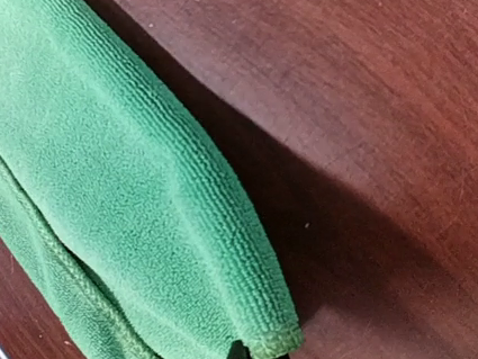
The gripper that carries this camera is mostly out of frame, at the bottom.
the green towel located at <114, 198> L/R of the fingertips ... Left.
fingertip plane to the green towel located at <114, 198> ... 1.9 inches.
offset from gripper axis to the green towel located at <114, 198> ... Left: 2.0 inches; up: 0.8 inches.
